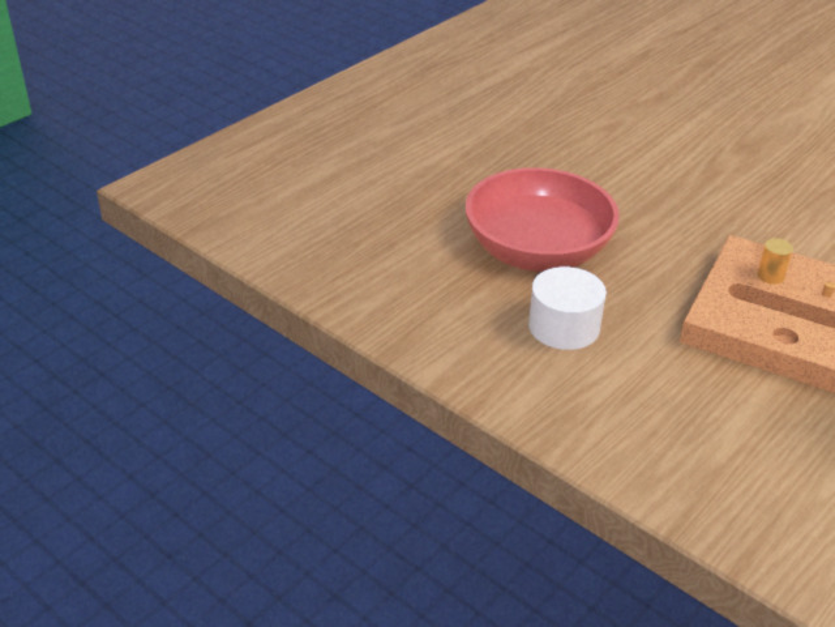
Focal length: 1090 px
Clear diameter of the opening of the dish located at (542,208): 10 cm
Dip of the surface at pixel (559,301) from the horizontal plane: 0°
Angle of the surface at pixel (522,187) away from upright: 27°
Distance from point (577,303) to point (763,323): 12 cm
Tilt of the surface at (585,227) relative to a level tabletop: 0°
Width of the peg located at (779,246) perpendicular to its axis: 2 cm
